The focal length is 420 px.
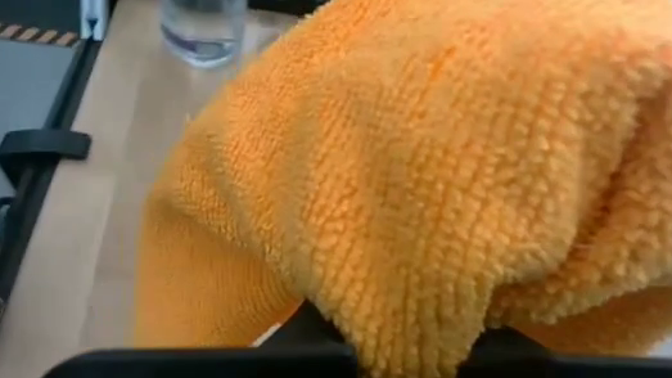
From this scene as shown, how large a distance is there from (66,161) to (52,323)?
0.133 meters

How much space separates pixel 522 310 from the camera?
0.236 ft

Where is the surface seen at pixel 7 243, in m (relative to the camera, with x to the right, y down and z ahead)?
(-0.217, 0.036, 0.276)

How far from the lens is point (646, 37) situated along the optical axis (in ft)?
0.219

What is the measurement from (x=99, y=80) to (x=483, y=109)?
1.353 feet

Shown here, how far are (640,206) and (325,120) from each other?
0.191 feet

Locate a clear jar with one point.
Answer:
[201, 9]

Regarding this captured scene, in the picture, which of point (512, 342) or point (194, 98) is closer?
point (512, 342)

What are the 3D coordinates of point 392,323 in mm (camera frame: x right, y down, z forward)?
(9, 21, 65)

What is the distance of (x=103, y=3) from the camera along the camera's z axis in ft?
1.406

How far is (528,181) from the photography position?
6.7cm

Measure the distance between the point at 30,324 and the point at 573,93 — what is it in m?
0.303

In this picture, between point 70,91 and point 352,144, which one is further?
point 70,91

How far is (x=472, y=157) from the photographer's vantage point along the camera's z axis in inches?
2.70

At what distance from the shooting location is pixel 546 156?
2.62 inches

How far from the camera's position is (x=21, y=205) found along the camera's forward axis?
0.295 metres

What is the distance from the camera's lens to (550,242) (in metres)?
0.067
